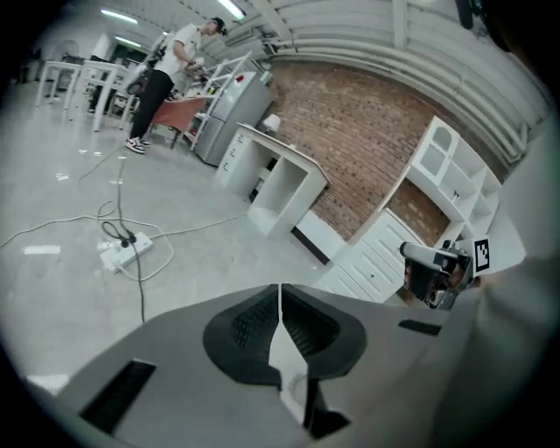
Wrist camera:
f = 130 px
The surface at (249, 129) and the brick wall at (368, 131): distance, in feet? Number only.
4.3
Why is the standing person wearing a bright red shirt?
The standing person's shirt is actually white, not red.
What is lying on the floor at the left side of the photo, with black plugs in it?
It is a white power strip with cords running from it.
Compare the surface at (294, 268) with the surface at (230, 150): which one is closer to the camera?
surface at (294, 268)
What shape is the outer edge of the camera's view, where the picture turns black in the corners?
The edge of the view is rounded, like a circle.
